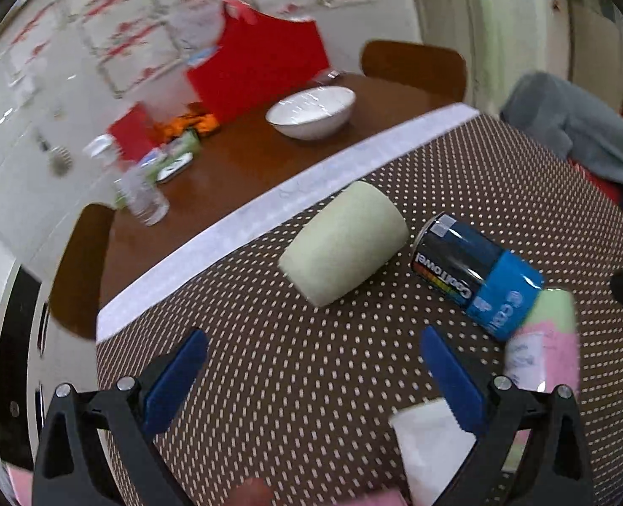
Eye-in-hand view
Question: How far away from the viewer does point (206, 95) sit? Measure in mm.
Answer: 583

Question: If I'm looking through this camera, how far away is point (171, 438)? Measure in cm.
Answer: 20.1

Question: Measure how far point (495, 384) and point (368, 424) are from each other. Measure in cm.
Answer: 15.1

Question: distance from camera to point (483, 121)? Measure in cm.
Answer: 35.5

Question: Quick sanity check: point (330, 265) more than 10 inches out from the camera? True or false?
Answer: false

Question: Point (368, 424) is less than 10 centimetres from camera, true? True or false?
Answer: false

